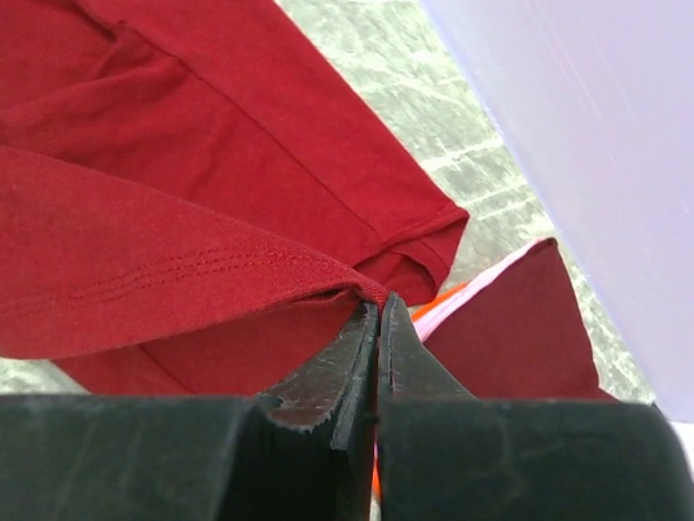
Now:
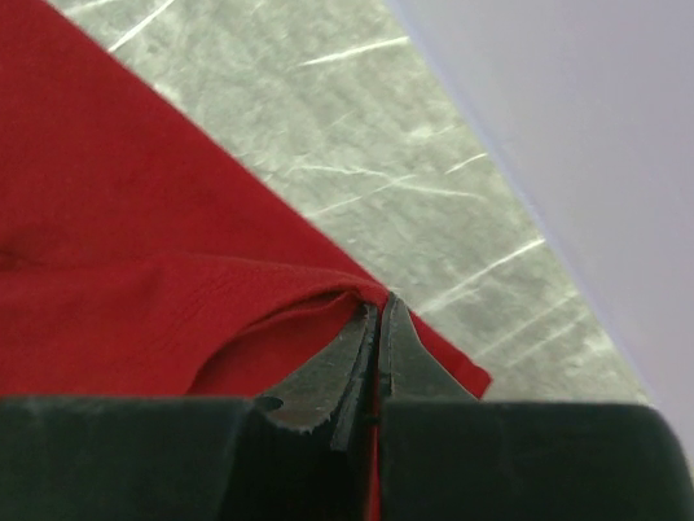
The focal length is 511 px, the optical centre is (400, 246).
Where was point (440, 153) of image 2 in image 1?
[434, 71]
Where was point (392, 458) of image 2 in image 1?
on the gripper
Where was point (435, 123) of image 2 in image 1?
[431, 52]
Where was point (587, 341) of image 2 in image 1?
[534, 217]
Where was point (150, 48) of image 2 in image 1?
out of view
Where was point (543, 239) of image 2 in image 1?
[502, 140]
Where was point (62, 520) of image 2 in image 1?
on the gripper
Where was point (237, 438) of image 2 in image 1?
on the gripper
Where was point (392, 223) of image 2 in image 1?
[403, 107]
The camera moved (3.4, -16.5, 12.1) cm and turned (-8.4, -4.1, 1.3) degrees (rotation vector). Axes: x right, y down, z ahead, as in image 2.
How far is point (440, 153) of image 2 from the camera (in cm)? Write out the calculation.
Same point in image 1: (434, 71)
Lens distortion: small
With the camera's turn undone = (434, 71) rotated by (8.4, 4.1, -1.3) degrees = (469, -21)
Parallax in y = -21 - 153 = -174 px
Pixels from centre = -21 - 246 = -267 px
Depth = (focal length * move down - pixels from centre * move ahead) / parallax = (511 * (-16.5) - (-267) * 12.1) / (-174) = (-8431.5 - (-3230.7)) / (-174) = -5200.8 / (-174) = 29.9 cm
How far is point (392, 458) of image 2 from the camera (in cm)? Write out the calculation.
Same point in image 1: it moves with the camera, so can't triangulate
Depth by eye ~ 3.1 cm
